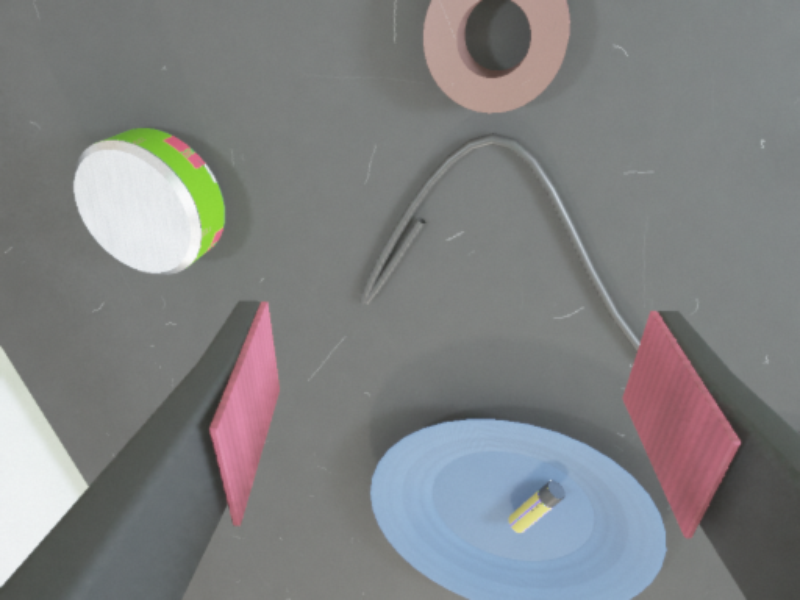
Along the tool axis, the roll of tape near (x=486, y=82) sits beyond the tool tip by 17.7 centimeters.
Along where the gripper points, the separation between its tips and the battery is 15.8 centimeters.
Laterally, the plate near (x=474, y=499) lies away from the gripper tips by 4.2 centimeters right.
